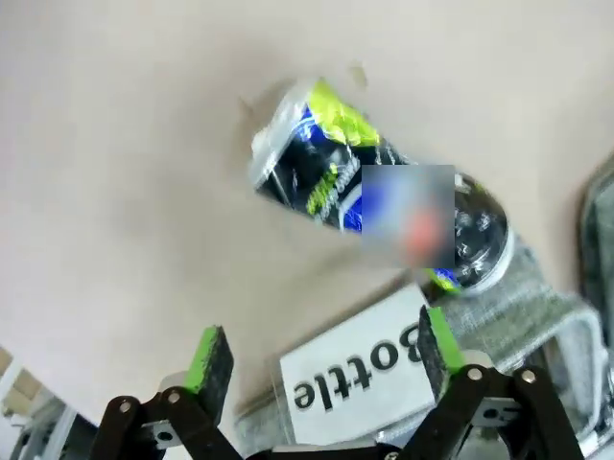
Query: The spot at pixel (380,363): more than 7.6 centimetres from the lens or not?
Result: yes
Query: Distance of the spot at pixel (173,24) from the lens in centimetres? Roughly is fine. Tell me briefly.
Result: Approximately 14 centimetres.
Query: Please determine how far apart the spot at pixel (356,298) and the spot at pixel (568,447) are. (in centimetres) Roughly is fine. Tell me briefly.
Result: Around 17 centimetres, point to point.
